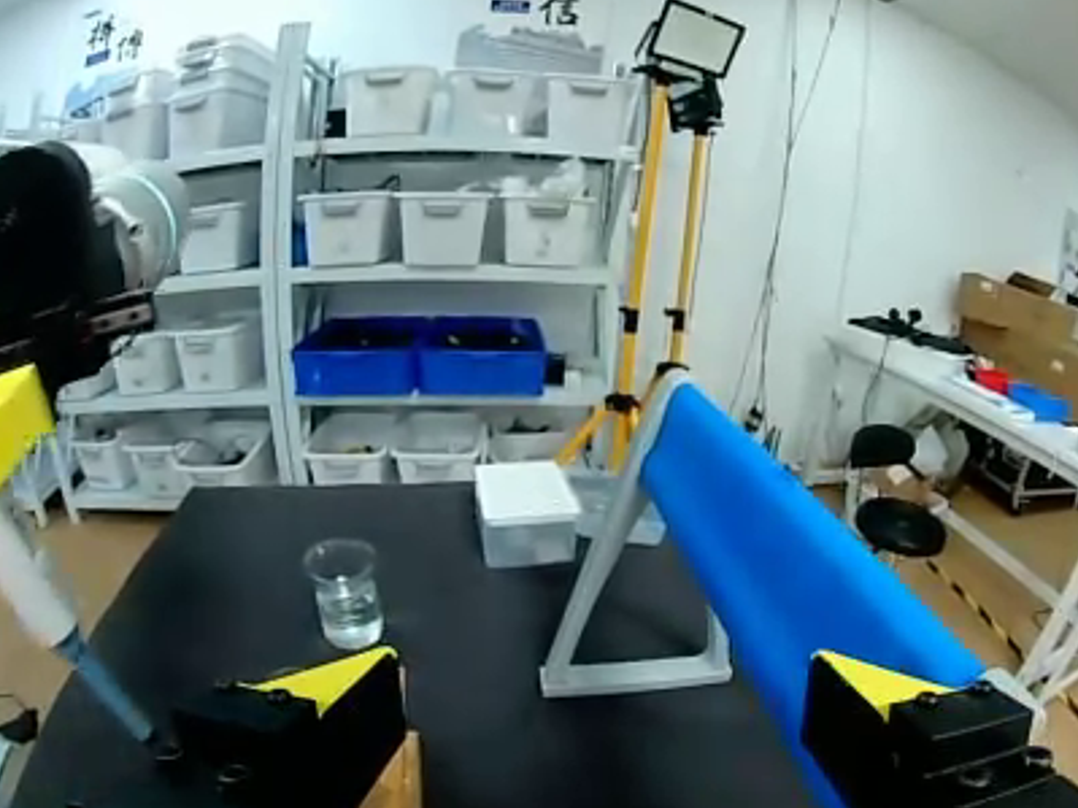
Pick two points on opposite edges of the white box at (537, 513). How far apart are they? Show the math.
Physical size ≈ 10.9 cm
Opposite edges: (478, 519), (580, 509)
Apparent size = √((580 − 478)² + (519 − 509)²) = 102 px
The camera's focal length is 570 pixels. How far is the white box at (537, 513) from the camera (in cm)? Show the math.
Distance = focal length × physical size ÷ apparent size = 570 × 10.9 ÷ 102 = 60.9 cm
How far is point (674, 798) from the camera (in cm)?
35.4
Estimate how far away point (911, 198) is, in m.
2.495
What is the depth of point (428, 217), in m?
1.532
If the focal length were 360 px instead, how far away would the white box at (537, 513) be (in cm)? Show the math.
Distance = focal length × physical size ÷ apparent size = 360 × 10.9 ÷ 102 = 38.5 cm
